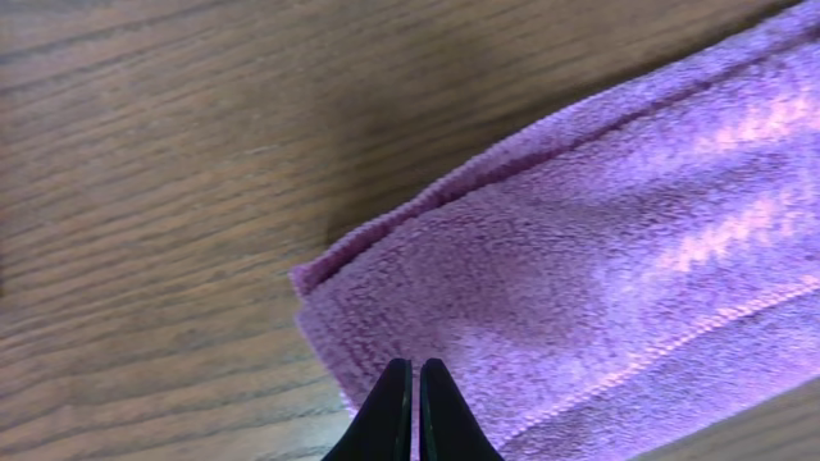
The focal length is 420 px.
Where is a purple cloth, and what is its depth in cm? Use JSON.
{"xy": [596, 268], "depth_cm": 12.3}
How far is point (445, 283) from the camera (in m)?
0.12
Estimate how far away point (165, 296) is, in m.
0.16
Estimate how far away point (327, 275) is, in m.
0.13
